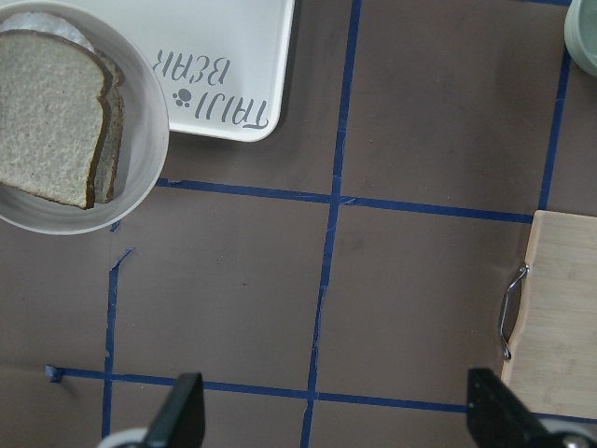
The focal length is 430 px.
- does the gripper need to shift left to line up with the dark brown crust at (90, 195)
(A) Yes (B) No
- (A)
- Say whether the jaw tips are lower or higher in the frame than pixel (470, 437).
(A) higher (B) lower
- (A)
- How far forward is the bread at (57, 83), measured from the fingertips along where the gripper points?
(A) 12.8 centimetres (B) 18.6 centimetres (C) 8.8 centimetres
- (B)
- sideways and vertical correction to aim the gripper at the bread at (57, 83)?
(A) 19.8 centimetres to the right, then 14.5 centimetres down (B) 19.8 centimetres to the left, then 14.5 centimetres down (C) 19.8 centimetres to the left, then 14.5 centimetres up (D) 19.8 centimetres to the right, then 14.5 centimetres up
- (C)
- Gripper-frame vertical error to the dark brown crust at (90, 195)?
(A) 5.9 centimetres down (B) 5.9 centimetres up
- (B)
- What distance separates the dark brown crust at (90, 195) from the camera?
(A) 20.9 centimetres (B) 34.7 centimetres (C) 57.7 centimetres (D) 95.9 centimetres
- (B)
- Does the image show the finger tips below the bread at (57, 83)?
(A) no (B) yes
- (B)
